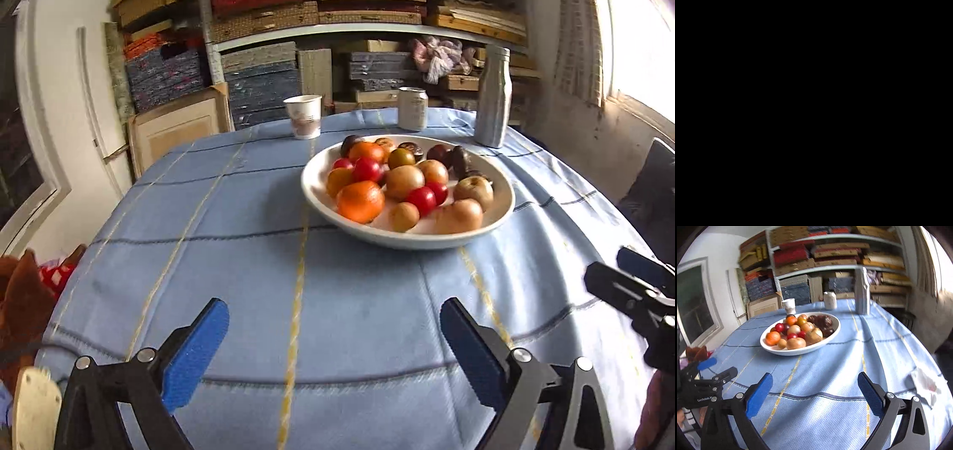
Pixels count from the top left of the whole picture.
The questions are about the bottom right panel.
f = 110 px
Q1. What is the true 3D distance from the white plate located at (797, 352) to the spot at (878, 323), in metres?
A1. ~0.295 metres

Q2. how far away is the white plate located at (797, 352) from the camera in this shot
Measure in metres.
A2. 0.226 metres from the camera.

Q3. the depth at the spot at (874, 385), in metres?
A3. The camera is 0.078 metres from the spot at (874, 385).

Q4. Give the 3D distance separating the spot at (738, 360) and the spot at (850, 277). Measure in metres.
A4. They're about 1.394 metres apart.

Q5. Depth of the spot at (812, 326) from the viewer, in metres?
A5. Roughly 0.320 metres from the viewpoint.

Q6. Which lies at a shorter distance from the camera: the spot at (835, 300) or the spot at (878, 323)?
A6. Should be the spot at (878, 323).

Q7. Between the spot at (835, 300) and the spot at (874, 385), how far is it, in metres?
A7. That's roughly 0.491 metres.

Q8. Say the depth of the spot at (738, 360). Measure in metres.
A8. It's about 0.281 metres away.

